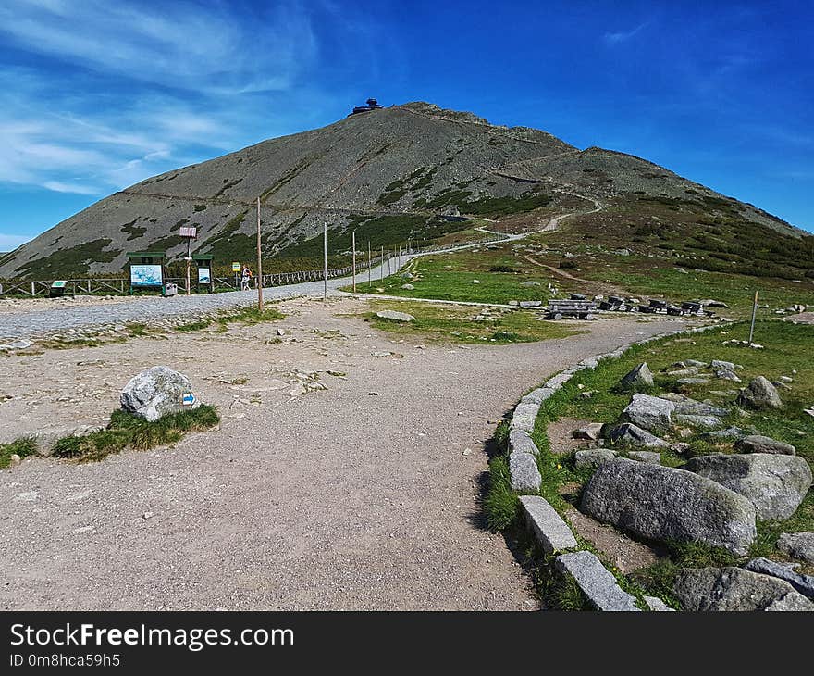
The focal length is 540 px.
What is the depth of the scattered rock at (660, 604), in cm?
402.3
